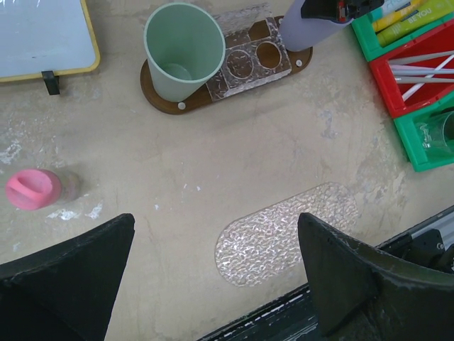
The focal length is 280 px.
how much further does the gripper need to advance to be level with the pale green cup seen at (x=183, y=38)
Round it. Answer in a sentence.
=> In the gripper's forward direction, the gap from the tips to the pale green cup seen at (x=183, y=38) measures 28 cm.
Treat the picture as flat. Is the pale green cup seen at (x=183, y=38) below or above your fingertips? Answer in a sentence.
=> The pale green cup seen at (x=183, y=38) appears above the fingertips in the picture.
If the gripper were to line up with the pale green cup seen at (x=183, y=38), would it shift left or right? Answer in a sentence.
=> For alignment with the pale green cup seen at (x=183, y=38), the direction of travel is left.
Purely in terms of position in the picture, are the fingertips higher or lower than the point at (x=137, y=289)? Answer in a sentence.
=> The fingertips are higher in the picture.
